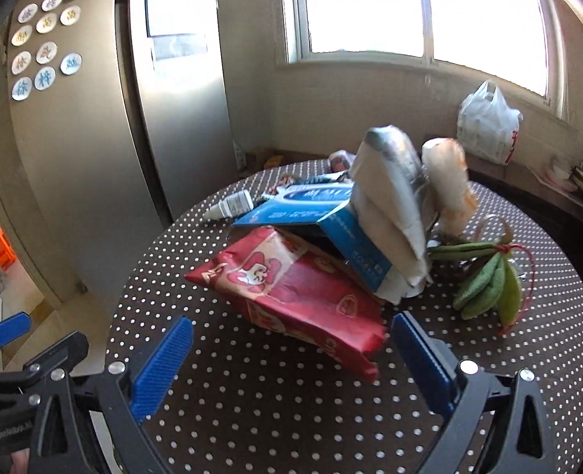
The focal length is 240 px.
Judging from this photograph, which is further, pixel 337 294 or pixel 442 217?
pixel 442 217

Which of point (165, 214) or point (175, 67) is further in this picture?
point (165, 214)

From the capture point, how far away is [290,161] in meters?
1.434

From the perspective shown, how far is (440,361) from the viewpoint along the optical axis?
64mm

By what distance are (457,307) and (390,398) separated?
0.292 ft

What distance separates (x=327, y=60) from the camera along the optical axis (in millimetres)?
964

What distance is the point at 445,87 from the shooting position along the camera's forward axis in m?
0.755

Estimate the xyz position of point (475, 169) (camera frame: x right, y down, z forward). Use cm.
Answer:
(56.6, -21.7, 57.3)

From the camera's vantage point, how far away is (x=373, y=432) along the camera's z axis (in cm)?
9.6

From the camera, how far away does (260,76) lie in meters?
1.186

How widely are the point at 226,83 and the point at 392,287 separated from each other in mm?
1619

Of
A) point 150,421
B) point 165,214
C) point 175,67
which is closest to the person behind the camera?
point 150,421

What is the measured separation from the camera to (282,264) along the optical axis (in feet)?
0.493

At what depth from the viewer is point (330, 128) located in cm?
119.0

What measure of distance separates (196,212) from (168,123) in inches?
27.62

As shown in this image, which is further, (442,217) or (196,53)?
(196,53)

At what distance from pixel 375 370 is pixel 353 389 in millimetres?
33

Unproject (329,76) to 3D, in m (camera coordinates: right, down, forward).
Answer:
(0.188, -0.802, 1.012)

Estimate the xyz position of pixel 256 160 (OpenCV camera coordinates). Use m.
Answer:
(-0.200, -0.432, 1.328)

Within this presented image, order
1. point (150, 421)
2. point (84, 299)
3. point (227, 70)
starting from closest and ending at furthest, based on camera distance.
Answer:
point (150, 421) < point (84, 299) < point (227, 70)

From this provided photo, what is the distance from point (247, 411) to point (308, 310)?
2.84 inches

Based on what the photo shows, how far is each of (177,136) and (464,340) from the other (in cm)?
101.2

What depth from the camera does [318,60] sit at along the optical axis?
3.219 feet
